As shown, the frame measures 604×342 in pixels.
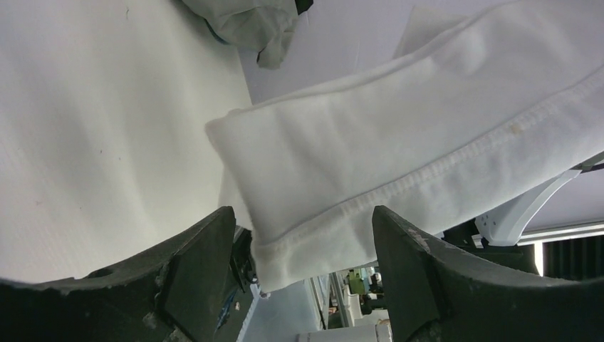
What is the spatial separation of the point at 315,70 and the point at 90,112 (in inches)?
22.75

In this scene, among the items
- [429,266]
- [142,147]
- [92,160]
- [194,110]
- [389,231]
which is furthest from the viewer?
[194,110]

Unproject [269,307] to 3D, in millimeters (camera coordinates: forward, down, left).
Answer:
(572, 252, 70)

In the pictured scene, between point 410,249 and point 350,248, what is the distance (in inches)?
2.78

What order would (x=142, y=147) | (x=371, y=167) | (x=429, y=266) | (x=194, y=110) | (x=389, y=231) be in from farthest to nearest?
(x=194, y=110) > (x=142, y=147) > (x=371, y=167) > (x=389, y=231) > (x=429, y=266)

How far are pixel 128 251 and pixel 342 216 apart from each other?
0.215 m

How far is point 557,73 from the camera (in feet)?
0.602

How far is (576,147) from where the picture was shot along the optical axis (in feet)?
0.554

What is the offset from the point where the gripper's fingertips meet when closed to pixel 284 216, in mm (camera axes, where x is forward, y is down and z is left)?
(13, 5, 10)

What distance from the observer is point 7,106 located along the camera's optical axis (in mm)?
196

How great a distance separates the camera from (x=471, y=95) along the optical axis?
0.586ft

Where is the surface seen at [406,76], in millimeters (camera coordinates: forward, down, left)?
(181, -56, -59)

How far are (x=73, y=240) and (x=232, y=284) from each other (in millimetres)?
257

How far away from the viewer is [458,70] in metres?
0.185

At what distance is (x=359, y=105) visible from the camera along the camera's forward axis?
0.174 m

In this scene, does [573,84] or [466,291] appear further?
[573,84]

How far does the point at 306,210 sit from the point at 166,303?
96 mm

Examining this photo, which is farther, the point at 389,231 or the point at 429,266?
the point at 389,231

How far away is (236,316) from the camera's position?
433mm

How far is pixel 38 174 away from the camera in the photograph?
0.207 metres

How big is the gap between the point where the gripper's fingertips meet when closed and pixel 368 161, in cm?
4.6

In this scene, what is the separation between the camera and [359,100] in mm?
175

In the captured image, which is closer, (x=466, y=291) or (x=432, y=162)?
(x=466, y=291)

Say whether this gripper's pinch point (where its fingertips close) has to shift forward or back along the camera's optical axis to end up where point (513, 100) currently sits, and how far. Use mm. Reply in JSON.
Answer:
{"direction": "forward", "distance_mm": 29}

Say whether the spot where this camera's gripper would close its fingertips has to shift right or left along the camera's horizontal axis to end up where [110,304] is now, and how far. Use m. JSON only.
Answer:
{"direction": "left", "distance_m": 0.033}

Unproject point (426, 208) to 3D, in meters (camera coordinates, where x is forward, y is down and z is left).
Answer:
(0.165, 0.019, -0.064)

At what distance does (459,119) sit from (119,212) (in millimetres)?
277
